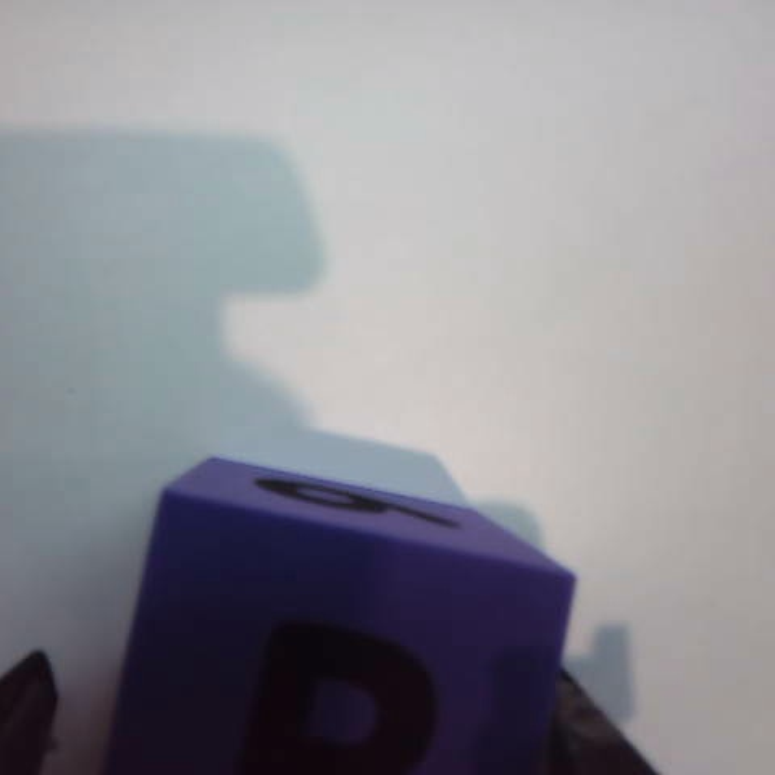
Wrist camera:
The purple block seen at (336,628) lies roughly 0.7 in from the fingertips.
